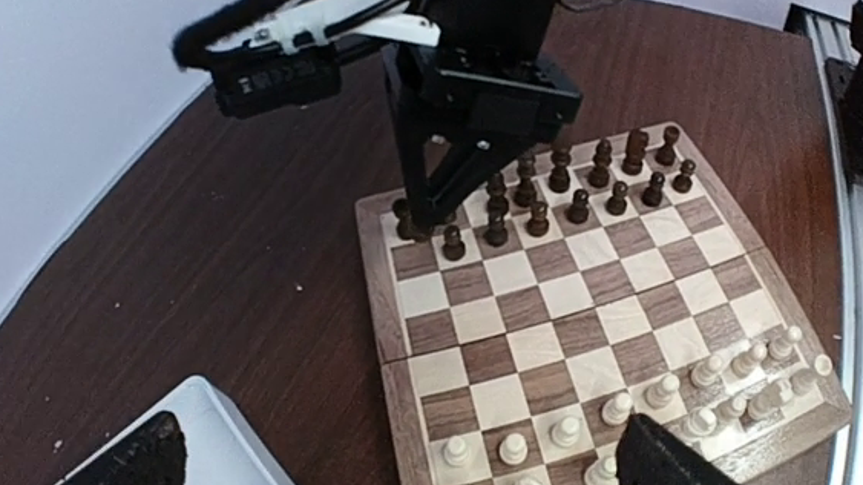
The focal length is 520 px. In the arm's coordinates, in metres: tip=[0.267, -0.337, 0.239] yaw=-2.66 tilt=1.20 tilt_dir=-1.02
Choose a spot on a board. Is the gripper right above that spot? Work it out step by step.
Board: pixel (514, 336)
Spot straight below the gripper: below the picture
Gap right in the picture ≈ 0.035 m
Gap up in the picture ≈ 0.119 m
Picture right, in the arm's axes = (cos(yaw), sin(yaw)) = (cos(-2.66), sin(-2.66)) = (-0.886, -0.463)
Picture up, in the arm's axes = (-sin(yaw), cos(yaw)) = (0.463, -0.886)
Move = gap right × picture right + gap up × picture up = 0.035 × (-0.886, -0.463) + 0.119 × (0.463, -0.886) = (0.024, -0.122) m
New position = tip + move = (0.267, -0.337) + (0.024, -0.122) = (0.291, -0.459) m
Length of the move = √(0.024² + (-0.122)²) = 0.124 m
Lined up (within 0.02 m)? 0.124 ≥ 0.02, so no
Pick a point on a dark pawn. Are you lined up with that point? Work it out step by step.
Dark pawn: pixel (670, 135)
Spot straight below the gripper: below the picture
Gap right in the picture ≈ 0.181 m
Gap up in the picture ≈ 0.252 m
Picture right, in the arm's axes = (cos(yaw), sin(yaw)) = (cos(-2.66), sin(-2.66)) = (-0.886, -0.463)
Picture up, in the arm's axes = (-sin(yaw), cos(yaw)) = (0.463, -0.886)
Move = gap right × picture right + gap up × picture up = 0.181 × (-0.886, -0.463) + 0.252 × (0.463, -0.886) = (-0.044, -0.307) m
New position = tip + move = (0.267, -0.337) + (-0.044, -0.307) = (0.223, -0.644) m
Length of the move = √((-0.044)² + (-0.307)²) = 0.310 m
Lined up (within 0.02 m)? 0.310 ≥ 0.02, so no
